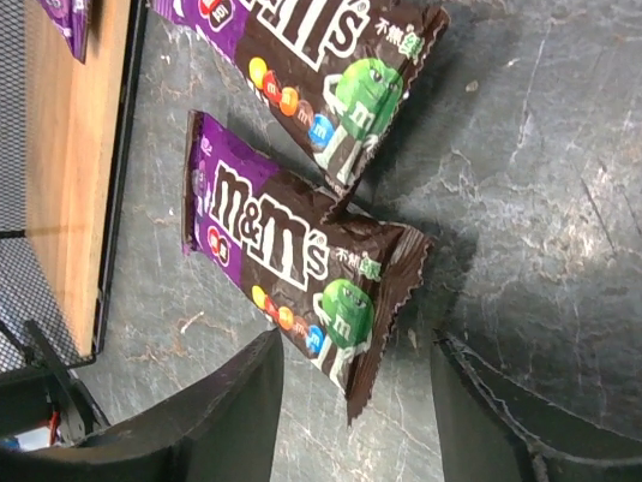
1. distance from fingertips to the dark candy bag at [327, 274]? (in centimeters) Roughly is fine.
2
